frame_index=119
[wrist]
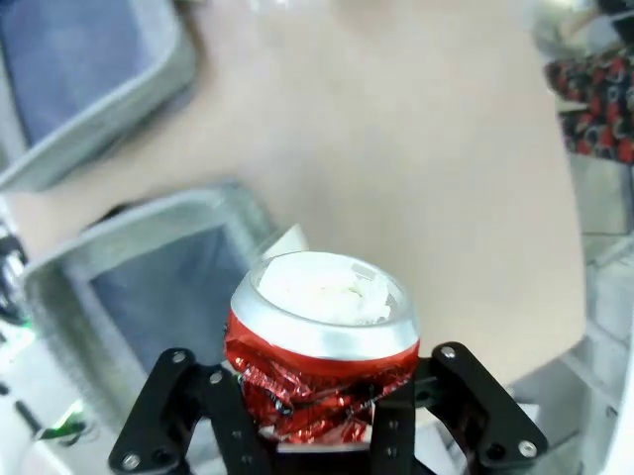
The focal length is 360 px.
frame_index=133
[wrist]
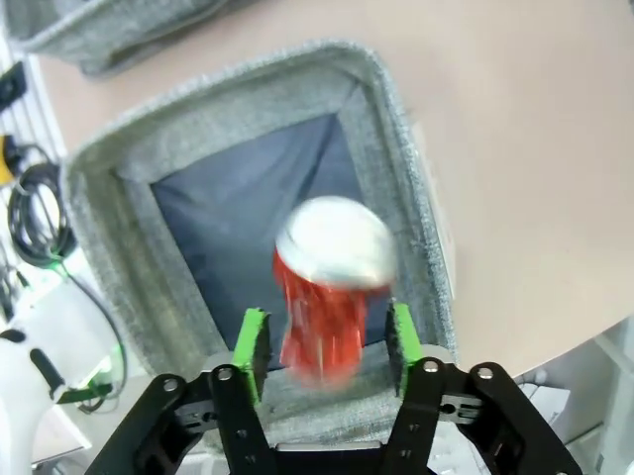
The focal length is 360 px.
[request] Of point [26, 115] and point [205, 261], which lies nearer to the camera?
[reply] point [205, 261]
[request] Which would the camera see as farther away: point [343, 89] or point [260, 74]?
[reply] point [343, 89]
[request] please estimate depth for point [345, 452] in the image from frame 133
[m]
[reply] 0.077
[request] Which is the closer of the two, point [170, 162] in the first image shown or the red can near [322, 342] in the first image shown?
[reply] red can near [322, 342] in the first image shown
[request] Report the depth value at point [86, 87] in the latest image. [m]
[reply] 0.252
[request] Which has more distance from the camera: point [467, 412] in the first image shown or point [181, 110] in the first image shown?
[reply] point [181, 110] in the first image shown
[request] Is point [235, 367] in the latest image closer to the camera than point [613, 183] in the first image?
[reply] Yes
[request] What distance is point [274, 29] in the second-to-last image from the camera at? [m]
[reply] 0.275
